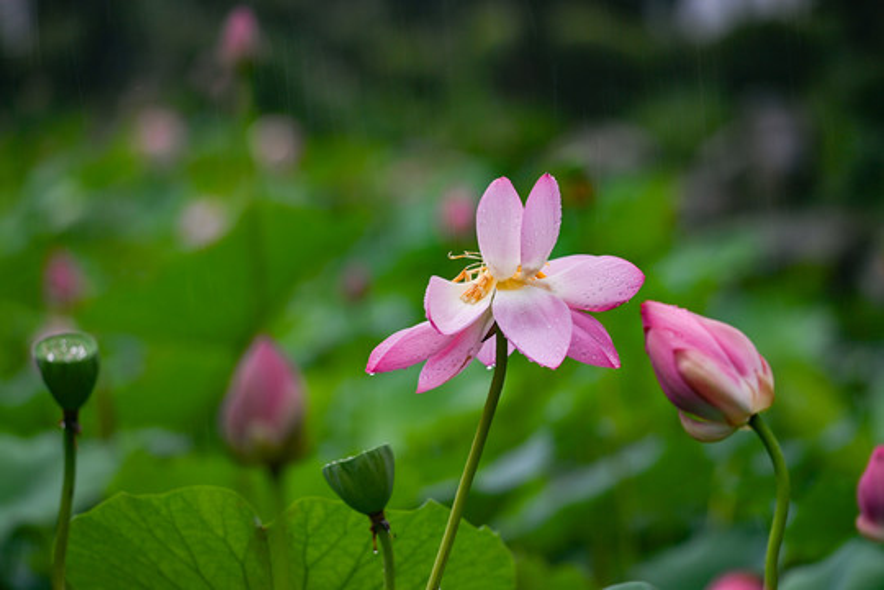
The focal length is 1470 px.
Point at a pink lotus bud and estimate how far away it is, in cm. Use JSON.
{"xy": [706, 371], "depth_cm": 98.5}
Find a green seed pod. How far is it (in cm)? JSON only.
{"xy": [67, 367], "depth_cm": 99.3}
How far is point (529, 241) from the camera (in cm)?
98.7
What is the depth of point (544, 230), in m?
0.983
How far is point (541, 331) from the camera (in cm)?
94.4
